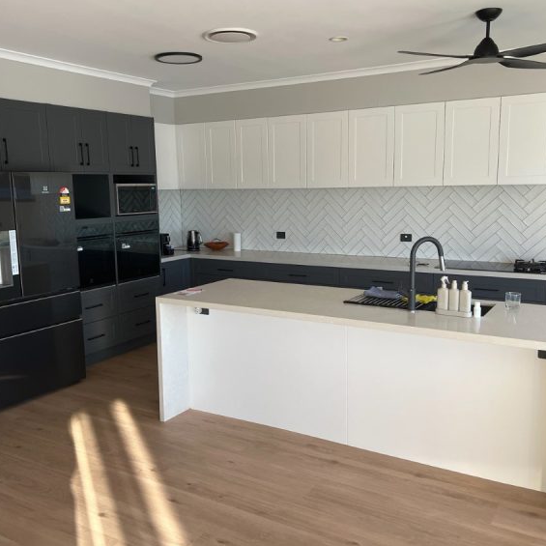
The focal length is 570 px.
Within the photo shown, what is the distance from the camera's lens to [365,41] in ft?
13.6

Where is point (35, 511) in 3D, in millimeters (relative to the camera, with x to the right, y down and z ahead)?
(-1175, 1179, 2816)

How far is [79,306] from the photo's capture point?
4.66 meters

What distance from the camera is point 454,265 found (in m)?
5.07

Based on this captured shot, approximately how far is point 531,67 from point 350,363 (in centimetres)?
194

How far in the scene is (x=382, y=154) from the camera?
5.23 m

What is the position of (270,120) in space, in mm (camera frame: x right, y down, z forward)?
(-29, -1539, 5760)

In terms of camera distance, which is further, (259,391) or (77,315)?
(77,315)

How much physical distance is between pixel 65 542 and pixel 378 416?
178 centimetres

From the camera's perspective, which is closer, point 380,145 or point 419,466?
point 419,466

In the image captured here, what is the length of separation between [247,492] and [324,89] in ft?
12.6

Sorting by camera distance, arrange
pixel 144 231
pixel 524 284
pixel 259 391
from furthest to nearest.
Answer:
pixel 144 231 → pixel 524 284 → pixel 259 391

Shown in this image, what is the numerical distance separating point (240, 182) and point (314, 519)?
3.99m

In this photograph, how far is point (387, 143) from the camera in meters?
5.20

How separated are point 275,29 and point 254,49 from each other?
59cm

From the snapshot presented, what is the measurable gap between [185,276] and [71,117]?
2089mm

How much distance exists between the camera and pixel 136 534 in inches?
103

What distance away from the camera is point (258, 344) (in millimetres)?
3687

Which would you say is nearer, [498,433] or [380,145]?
[498,433]

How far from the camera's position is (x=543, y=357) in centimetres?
277

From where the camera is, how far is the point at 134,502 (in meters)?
2.89

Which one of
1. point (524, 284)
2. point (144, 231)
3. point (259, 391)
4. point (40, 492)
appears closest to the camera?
point (40, 492)

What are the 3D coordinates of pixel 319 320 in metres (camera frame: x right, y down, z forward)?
(0.26, 0.26, 3.16)
